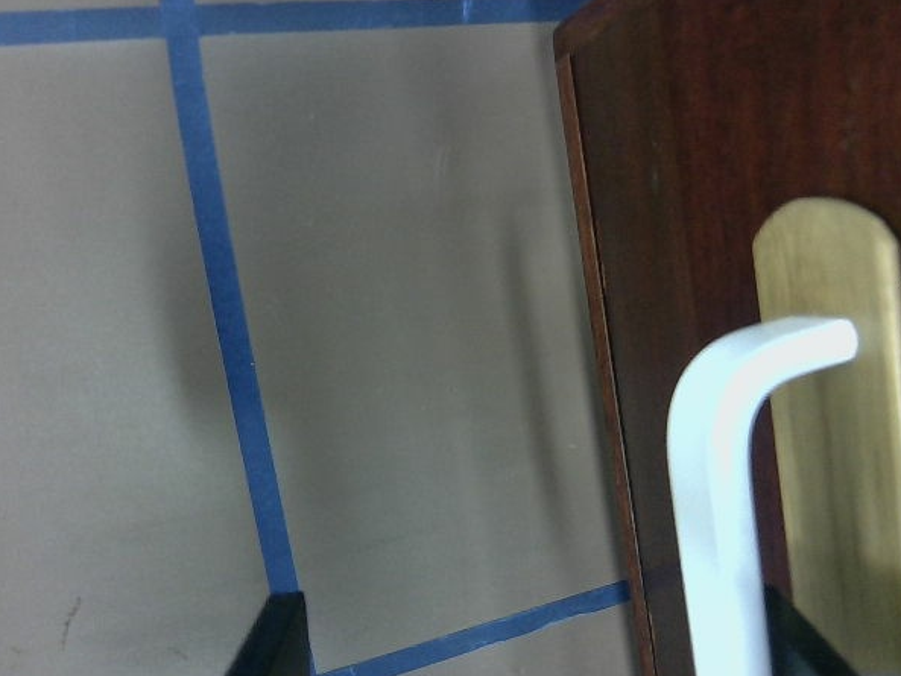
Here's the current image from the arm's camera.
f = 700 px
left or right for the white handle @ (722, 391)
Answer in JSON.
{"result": "right"}
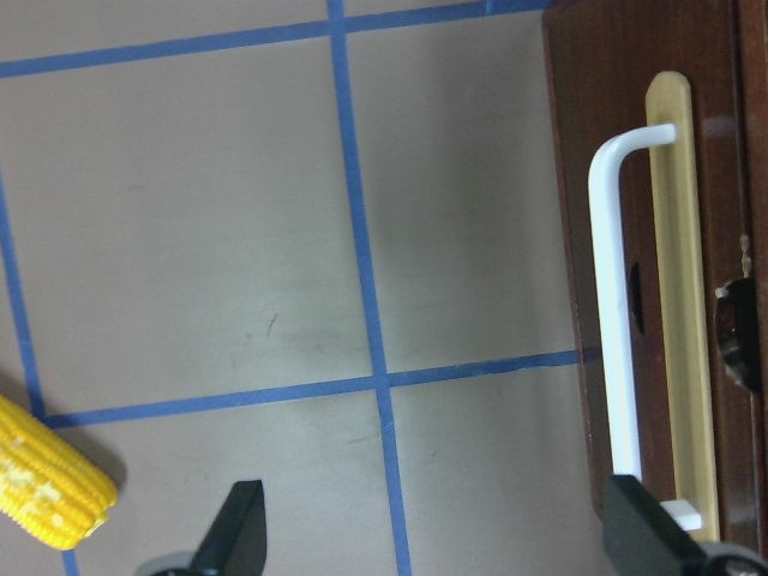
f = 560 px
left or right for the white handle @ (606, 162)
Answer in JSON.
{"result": "right"}
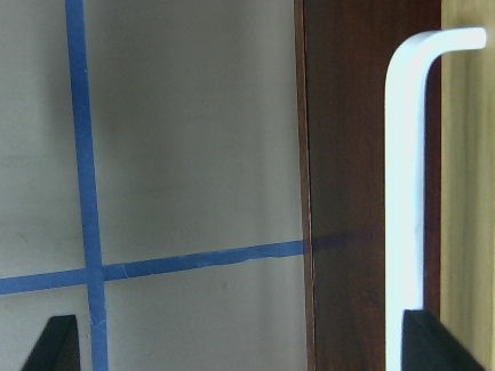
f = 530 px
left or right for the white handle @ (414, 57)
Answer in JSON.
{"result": "right"}
